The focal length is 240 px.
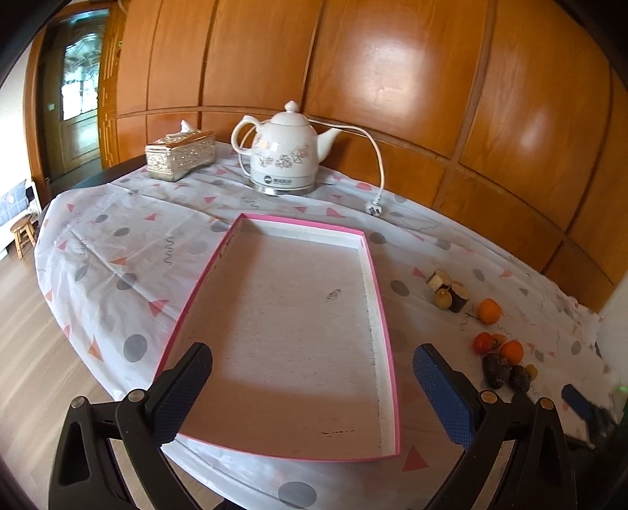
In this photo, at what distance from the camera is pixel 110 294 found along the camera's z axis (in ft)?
0.702

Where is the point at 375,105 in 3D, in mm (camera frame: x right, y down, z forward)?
(141, -370, 426)

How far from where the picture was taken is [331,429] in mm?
161

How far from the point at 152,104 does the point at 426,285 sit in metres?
1.111

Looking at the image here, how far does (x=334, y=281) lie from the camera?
0.295 metres

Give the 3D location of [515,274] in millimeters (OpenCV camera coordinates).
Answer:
(474, 4, 415)

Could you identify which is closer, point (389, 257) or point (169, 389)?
point (169, 389)

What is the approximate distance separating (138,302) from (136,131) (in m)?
1.051

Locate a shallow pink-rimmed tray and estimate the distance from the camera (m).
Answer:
(378, 314), 0.235 m

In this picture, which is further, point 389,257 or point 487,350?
point 389,257

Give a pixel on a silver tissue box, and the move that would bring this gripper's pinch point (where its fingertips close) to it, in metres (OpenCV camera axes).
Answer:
[181, 155], offset (-0.309, -0.311, 0.329)

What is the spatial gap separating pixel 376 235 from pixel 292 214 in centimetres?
14.9

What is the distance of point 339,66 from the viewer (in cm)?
39.8

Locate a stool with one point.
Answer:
(21, 223)

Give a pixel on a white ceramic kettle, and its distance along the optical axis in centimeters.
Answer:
(285, 157), 41.9 centimeters

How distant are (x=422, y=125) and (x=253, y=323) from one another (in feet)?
1.665

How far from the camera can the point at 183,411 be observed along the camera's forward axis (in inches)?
2.83

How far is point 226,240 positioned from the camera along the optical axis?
28.9 centimetres

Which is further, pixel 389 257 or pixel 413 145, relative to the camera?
pixel 413 145

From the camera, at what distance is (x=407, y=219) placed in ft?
1.579

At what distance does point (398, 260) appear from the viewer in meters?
0.361
